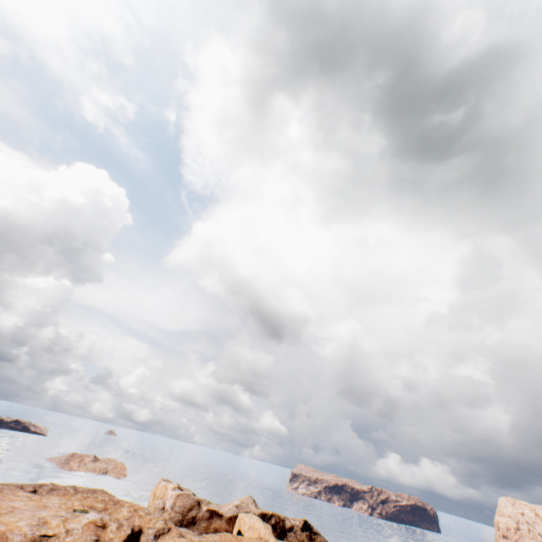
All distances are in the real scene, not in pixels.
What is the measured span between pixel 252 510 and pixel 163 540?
35647 millimetres

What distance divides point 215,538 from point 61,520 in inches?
968

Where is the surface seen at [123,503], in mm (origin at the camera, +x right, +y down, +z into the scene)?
(-30129, 47394, 55250)

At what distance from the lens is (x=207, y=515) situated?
182 ft

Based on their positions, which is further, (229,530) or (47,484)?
(229,530)

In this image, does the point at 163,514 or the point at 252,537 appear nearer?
the point at 252,537

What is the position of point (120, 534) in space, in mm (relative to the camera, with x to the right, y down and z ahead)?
(-17334, 30420, 31250)

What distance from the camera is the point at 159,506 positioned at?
178 feet

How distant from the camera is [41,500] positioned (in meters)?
36.9

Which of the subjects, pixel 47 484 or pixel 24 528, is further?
pixel 47 484

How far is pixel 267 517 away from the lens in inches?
2427

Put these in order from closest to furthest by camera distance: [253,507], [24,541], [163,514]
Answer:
1. [24,541]
2. [163,514]
3. [253,507]

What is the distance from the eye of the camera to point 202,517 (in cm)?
5475

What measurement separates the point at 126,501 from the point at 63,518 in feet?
102

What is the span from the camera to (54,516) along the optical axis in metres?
32.4

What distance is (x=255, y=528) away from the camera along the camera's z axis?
170 feet

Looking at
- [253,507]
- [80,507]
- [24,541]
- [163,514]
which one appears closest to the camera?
[24,541]

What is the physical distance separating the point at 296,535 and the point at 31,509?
56252 mm

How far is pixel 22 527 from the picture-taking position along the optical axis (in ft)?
89.8

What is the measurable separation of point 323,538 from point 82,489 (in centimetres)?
5598

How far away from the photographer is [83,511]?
145 feet

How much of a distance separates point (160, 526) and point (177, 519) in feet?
71.1

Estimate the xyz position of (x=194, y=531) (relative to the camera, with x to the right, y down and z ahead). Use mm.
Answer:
(-14927, 50719, 52781)
